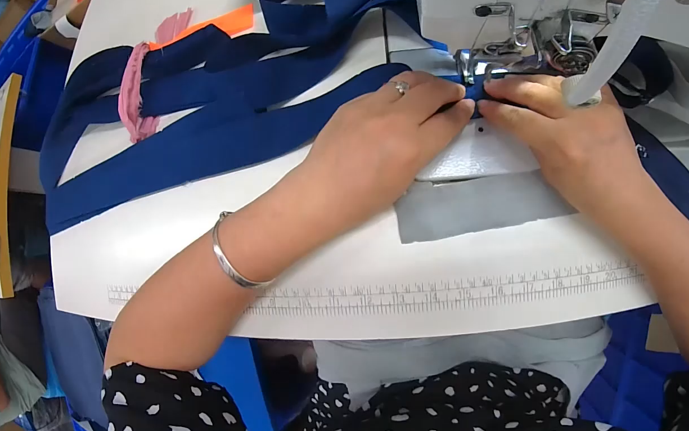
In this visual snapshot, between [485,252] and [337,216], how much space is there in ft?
0.381

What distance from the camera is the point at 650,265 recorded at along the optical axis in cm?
18.2

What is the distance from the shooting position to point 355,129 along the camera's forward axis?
209 millimetres

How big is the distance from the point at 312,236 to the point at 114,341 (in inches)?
8.06

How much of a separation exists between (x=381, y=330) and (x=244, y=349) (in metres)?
0.387

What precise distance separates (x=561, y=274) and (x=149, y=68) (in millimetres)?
422

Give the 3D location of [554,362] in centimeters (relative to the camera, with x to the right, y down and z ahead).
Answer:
(25.2, 18.2, 33.8)

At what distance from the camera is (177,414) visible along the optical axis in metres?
0.199

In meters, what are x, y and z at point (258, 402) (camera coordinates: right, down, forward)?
(-0.165, 0.334, 0.545)

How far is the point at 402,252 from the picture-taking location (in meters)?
0.260

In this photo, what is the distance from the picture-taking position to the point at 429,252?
25.6 cm

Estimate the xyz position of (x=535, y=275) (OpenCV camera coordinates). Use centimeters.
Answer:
(14.7, 4.7, 23.5)

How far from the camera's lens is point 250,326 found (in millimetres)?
288

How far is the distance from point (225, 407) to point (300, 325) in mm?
100

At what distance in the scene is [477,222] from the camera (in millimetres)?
246

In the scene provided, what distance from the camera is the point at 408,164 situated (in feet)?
0.676

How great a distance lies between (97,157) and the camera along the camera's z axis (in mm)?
331

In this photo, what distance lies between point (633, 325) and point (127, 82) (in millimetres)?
927
